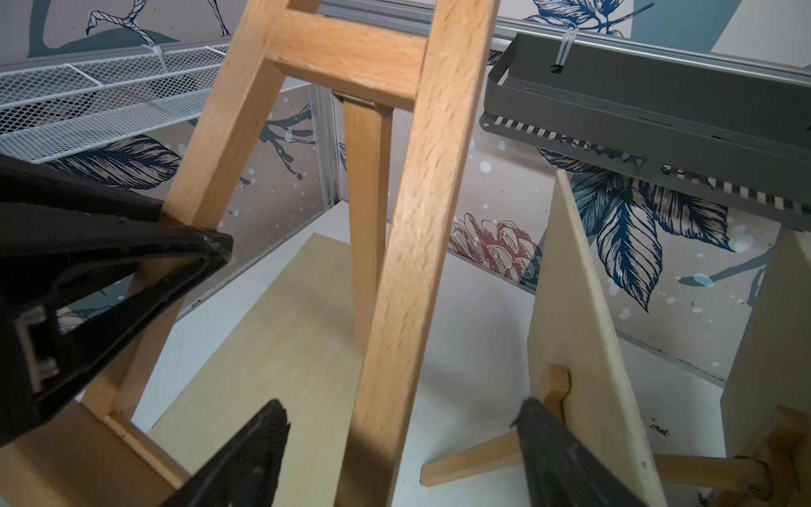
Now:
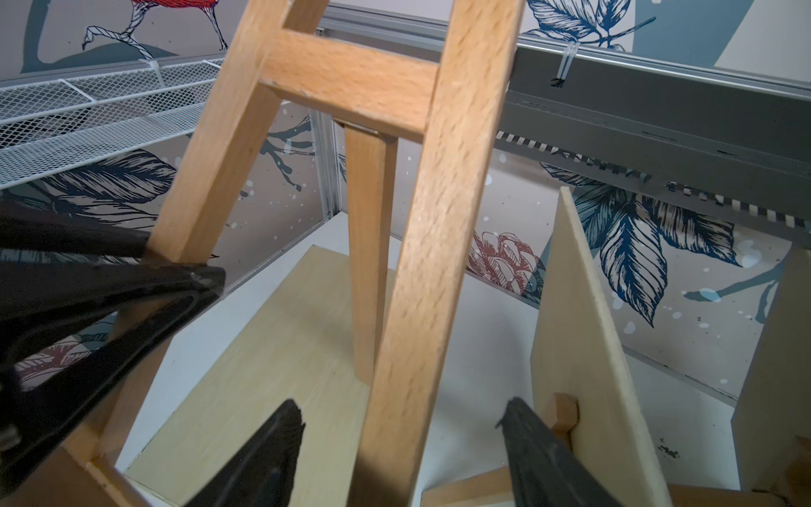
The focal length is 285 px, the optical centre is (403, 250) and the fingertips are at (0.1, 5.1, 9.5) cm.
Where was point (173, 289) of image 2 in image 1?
[187, 249]
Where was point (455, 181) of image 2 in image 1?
[442, 139]
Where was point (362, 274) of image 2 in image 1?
[362, 256]
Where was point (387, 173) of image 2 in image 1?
[383, 145]
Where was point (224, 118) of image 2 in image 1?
[234, 92]
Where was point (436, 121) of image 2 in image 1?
[425, 87]
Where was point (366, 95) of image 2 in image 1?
[363, 67]
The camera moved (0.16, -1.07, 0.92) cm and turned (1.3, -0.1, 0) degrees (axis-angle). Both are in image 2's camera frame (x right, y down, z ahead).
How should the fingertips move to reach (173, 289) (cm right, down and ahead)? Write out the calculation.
Match in image 1: (187, 249)
Lens distortion: small, but non-square pixels can throw off triangulation
Estimated depth ~ 10.7 cm
Right of the camera = (x - centre x) * depth / focal length = (173 - 403) * 10.7 / 285 = -8.6 cm
Down from the camera = (y - centre y) * depth / focal length = (289 - 250) * 10.7 / 285 = 1.5 cm
From the fingertips = (right, down, depth) - fingertips = (-8.6, 1.5, 10.7) - (0.1, 5.1, 9.5) = (-8.7, -3.6, 1.2) cm
Would closing now pinch that exact spot? no
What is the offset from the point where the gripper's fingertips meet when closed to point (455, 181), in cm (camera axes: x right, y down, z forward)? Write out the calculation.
Match in image 1: (442, 139)
Lens distortion: small, but non-square pixels can throw off triangulation
Estimated depth ~ 7.8 cm
Right of the camera = (x - centre x) * depth / focal length = (455 - 403) * 7.8 / 285 = 1.4 cm
Down from the camera = (y - centre y) * depth / focal length = (181 - 250) * 7.8 / 285 = -1.9 cm
From the fingertips = (right, down, depth) - fingertips = (1.4, -1.9, 7.8) - (0.1, 5.1, 9.5) = (1.3, -7.0, -1.7) cm
Would closing now pinch that exact spot? no
